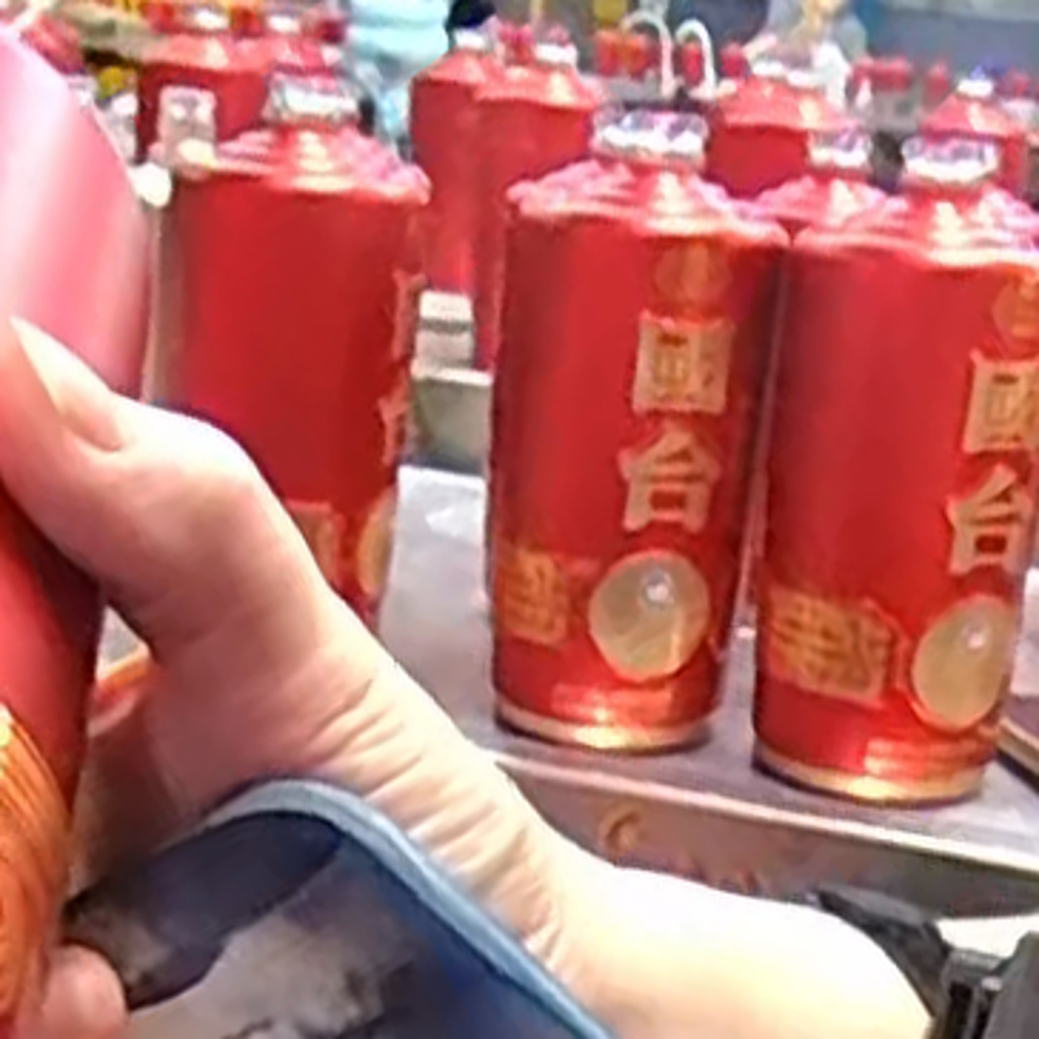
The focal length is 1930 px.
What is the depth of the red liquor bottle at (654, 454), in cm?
62.2
